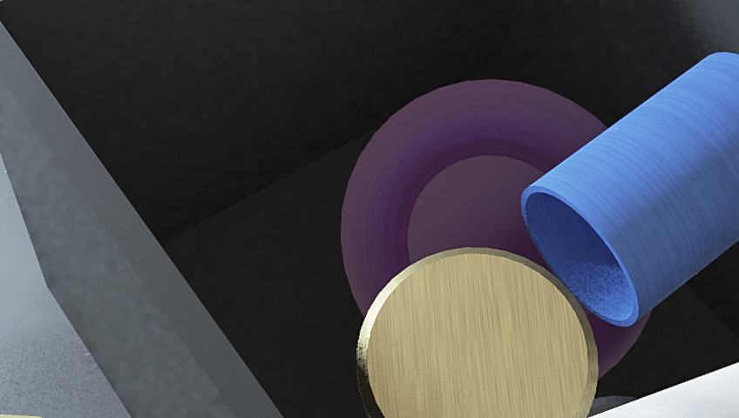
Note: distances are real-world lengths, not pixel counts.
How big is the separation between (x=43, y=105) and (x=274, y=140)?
0.743 feet

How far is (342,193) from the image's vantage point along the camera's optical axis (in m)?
0.669

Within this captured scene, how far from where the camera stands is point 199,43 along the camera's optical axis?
539 mm

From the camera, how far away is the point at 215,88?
0.571m

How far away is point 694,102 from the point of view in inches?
18.57

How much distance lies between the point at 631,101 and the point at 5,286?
1.128 ft

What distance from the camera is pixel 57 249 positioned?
0.523 m

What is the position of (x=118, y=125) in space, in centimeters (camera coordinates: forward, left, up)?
(54.7, 11.6, 3.9)

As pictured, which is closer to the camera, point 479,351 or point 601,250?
point 479,351

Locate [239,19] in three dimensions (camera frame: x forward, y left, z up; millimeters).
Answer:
(543, 60, 87)

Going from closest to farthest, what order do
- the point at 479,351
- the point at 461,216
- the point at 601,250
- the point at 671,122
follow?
the point at 479,351 < the point at 671,122 < the point at 601,250 < the point at 461,216

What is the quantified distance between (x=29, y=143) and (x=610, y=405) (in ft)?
0.804

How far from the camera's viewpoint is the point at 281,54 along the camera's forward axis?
0.584 metres

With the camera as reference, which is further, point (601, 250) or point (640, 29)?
point (640, 29)

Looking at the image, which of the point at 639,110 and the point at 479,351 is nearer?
the point at 479,351

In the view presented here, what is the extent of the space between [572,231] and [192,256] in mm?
226

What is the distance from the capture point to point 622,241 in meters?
0.446

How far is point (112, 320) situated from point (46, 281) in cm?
15.3

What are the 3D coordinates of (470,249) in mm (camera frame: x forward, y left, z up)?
(430, -37, -15)

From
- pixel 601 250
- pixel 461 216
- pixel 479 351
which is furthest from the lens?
pixel 461 216

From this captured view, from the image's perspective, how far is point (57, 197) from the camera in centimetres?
44.8

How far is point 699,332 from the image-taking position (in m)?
0.633

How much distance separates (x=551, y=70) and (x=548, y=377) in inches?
11.39
